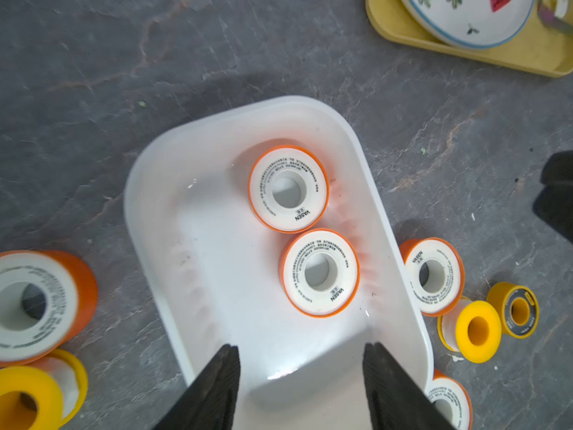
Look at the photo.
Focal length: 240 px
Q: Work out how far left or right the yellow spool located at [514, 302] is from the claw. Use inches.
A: right 9.5 in
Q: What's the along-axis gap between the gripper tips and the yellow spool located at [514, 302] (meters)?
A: 0.140 m
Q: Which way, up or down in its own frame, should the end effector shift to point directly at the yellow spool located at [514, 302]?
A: down
